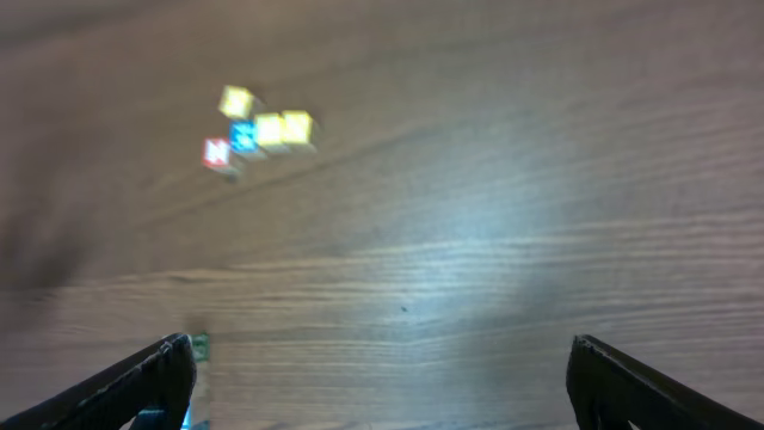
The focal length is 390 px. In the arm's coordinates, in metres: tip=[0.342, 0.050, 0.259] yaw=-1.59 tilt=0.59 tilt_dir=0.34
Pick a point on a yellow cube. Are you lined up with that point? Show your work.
Yellow cube: at (236, 100)
Spot straight below the gripper: (447, 285)
Offset right in the picture ≈ -0.225 m
Offset up in the picture ≈ 0.196 m
Picture right, in the arm's axes = (cos(yaw), sin(yaw)) = (cos(-1.59), sin(-1.59)) = (-0.019, -1.000)
Picture up, in the arm's axes = (-sin(yaw), cos(yaw)) = (1.000, -0.019)
Move = offset right × picture right + offset up × picture up = -0.225 × (-0.019, -1.000) + 0.196 × (1.000, -0.019) = (0.200, 0.221) m
New position = tip + move = (0.342, 0.050) + (0.200, 0.221) = (0.542, 0.271) m
Distance to move = √(0.200² + 0.221²) = 0.298 m
Lined up (within 0.02 m)? 0.298 ≥ 0.02, so no
